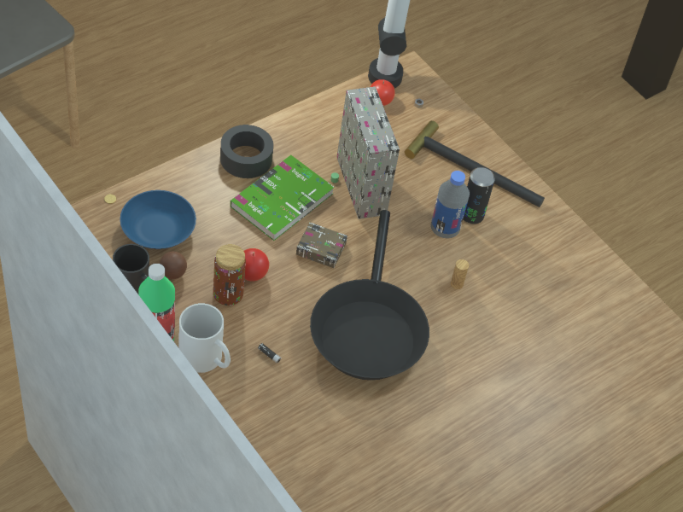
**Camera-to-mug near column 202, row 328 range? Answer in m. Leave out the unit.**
2.8

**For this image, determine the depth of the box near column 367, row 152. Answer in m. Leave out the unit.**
2.9

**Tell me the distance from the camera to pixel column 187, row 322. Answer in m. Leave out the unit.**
2.7

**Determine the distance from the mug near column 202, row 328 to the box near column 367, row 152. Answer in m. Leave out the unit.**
0.5

